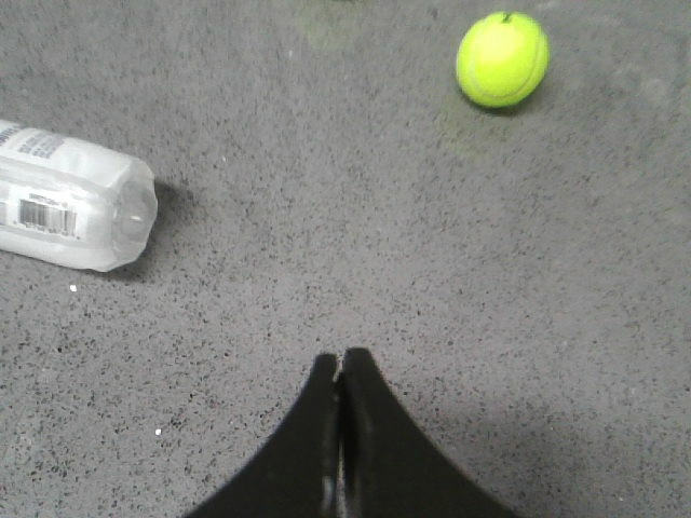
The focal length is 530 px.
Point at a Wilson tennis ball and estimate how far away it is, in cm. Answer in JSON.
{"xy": [502, 58], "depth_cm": 38.9}
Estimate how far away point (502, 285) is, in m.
0.360
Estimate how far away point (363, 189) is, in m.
0.389
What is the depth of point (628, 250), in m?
0.382
